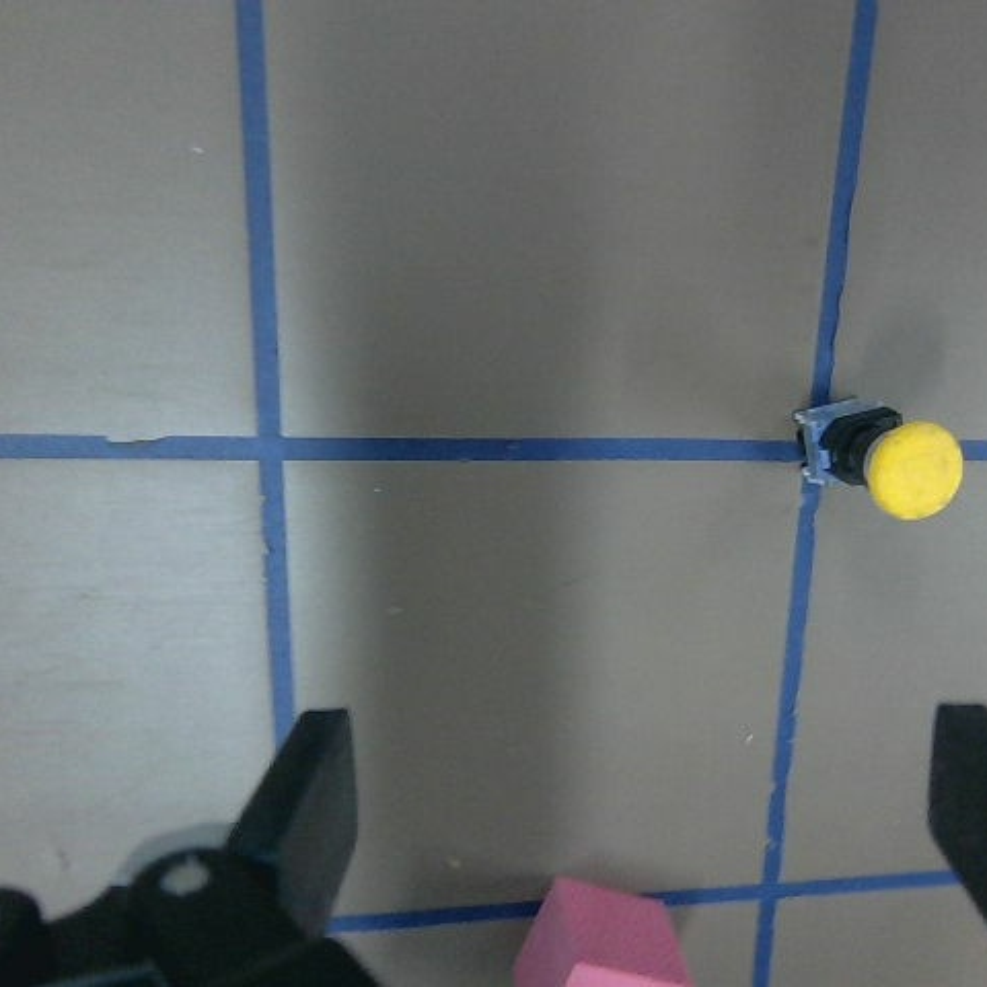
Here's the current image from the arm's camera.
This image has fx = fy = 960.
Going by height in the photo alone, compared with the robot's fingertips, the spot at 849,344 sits higher.
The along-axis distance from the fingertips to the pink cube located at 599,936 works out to 10 in.
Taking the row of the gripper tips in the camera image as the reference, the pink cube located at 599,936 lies below it.
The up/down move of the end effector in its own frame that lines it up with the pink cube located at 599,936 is 9 in down.
